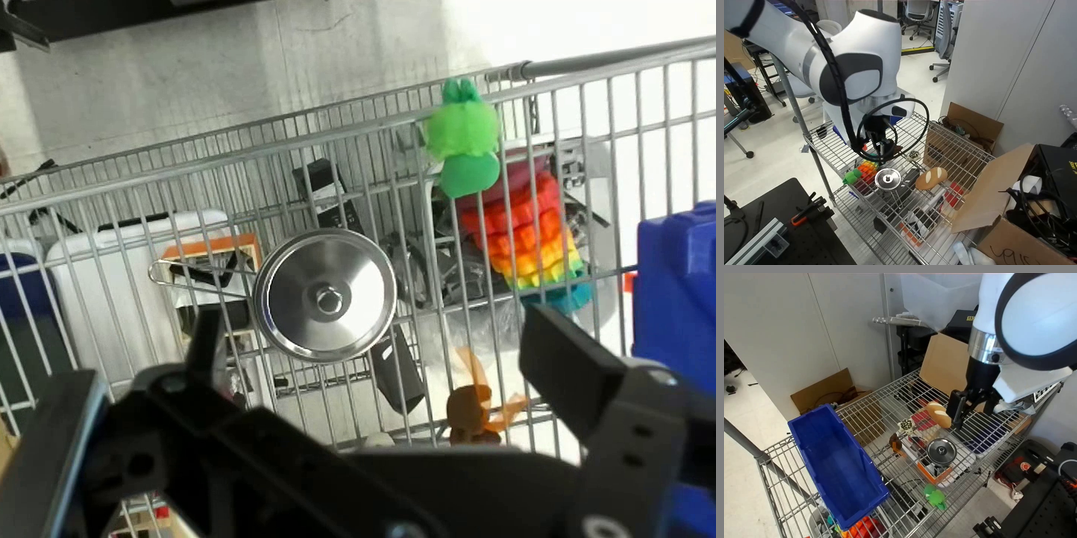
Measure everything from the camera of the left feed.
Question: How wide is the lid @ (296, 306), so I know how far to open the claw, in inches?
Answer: 4.0 in

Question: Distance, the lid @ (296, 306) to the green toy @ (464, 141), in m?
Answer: 0.156 m

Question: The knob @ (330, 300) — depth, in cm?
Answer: 38.4 cm

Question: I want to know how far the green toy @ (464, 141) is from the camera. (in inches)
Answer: 13.8 in

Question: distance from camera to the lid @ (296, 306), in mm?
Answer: 385 mm

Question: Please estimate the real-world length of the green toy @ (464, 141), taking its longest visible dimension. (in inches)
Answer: 3.0 in

